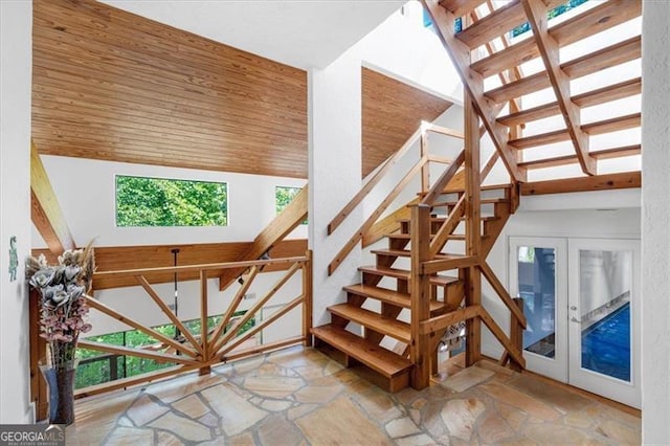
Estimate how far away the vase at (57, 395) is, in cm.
191.7
